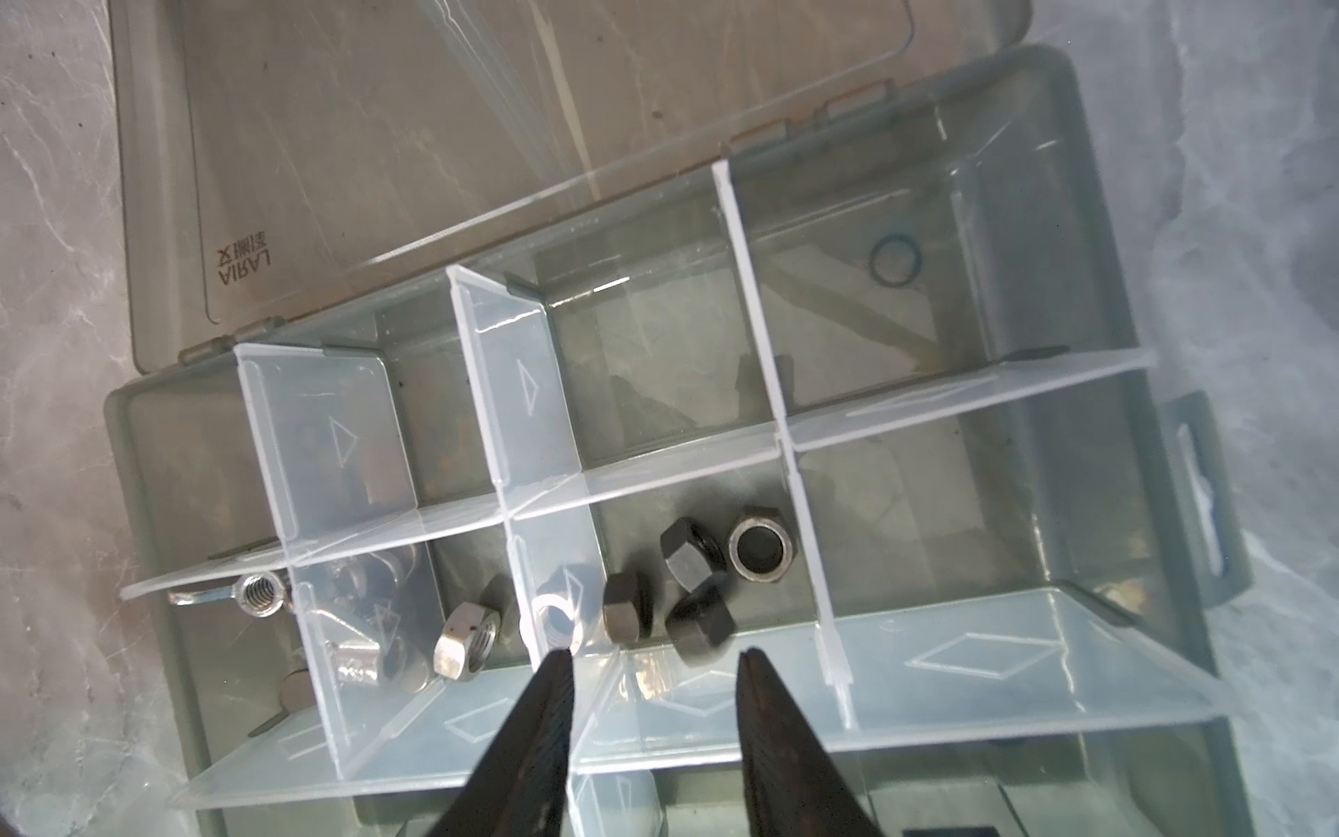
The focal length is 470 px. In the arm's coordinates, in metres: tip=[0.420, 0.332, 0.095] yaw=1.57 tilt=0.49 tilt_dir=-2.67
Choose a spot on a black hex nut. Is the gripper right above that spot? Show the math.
Black hex nut: at (699, 623)
Going straight down, the gripper lands at: (690, 574)
Error right in the picture ≈ 0.003 m
Error up in the picture ≈ -0.014 m
Picture right, in the arm's axes = (cos(yaw), sin(yaw)) = (cos(1.57), sin(1.57)) = (0.001, 1.000)
Picture up, in the arm's axes = (-sin(yaw), cos(yaw)) = (-1.000, 0.001)
Move = error right * picture right + error up * picture up = 0.003 * (0.001, 1.000) + (-0.014) * (-1.000, 0.001) = (0.014, 0.003) m
Target = tip + move = (0.420, 0.332) + (0.014, 0.003) = (0.434, 0.335) m
Length of the move = sqrt(0.014^2 + 0.003^2) = 0.014 m
Lined up (within 0.02 m)? 0.014 < 0.02, so yes
